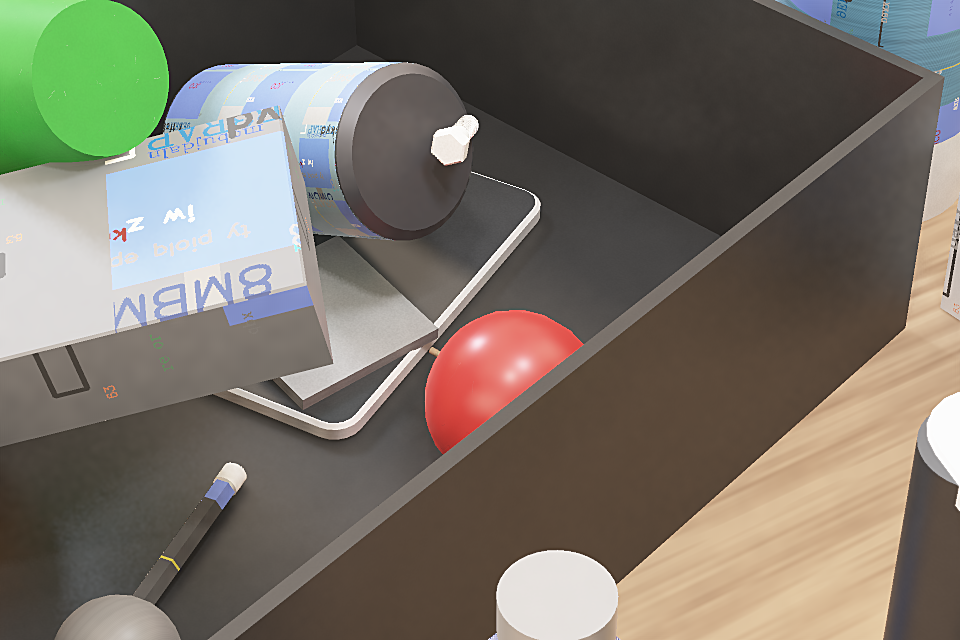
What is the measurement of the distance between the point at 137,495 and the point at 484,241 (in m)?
0.18

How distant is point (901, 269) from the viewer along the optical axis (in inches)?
33.44

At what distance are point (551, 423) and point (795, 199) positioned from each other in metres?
0.13

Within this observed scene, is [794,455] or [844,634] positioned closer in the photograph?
[844,634]

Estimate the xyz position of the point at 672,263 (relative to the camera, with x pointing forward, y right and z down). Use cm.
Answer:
(90.5, 7.8, -2.3)

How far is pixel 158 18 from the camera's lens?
3.000 ft

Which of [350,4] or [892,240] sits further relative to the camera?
[350,4]

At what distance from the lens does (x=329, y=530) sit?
2.614ft

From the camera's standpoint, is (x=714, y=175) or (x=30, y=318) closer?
(x=30, y=318)

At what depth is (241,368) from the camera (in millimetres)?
711

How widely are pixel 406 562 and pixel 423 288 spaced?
0.24m

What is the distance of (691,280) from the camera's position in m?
0.72

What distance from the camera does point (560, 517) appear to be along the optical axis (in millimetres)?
724

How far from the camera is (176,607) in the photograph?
77.0 centimetres

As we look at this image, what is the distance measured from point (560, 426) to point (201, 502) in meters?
0.16

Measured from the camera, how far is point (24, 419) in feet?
2.33

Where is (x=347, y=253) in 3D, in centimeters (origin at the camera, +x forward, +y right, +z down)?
(88.4, -5.2, -2.6)
